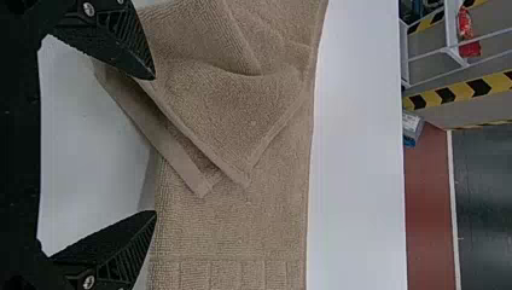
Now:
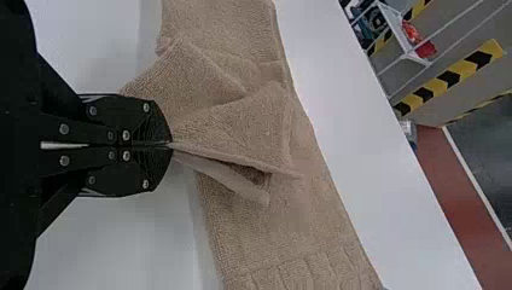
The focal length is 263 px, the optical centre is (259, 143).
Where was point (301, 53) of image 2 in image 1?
[328, 54]
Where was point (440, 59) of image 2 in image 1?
[479, 65]
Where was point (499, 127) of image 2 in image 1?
[501, 145]
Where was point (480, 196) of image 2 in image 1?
[451, 204]
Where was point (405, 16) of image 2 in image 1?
[467, 0]
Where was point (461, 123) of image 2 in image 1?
[467, 134]
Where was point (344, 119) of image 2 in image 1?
[348, 146]
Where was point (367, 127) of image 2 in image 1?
[368, 159]
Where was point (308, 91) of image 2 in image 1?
[320, 106]
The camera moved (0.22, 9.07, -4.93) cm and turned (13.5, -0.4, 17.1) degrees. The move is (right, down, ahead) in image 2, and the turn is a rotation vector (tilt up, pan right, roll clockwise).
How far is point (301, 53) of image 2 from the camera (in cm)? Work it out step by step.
In image 1: (328, 54)
Lens distortion: small
Corrected for the turn = (328, 54) rotated by (-13.5, 0.4, -17.1) degrees = (307, 103)
Disparity in y = 103 − 53 = 50 px
Pixels from centre = 103 − 143 = -40 px
Depth = (focal length × move down − pixels from centre × move ahead) ÷ disparity = (263 × 9.07 − (-40) × (-4.93)) ÷ 50 = (2385.41 − 197.2) ÷ 50 = 2188.21 ÷ 50 = 43.8 cm
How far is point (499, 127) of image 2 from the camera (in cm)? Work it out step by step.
In image 1: (501, 145)
Lens distortion: small
Corrected for the turn = (501, 145) rotated by (-13.5, 0.4, -17.1) degrees = (503, 134)
Disparity in y = 134 − 127 = 7 px, too small to triangulate
Estimated depth ≈ 355.4 cm
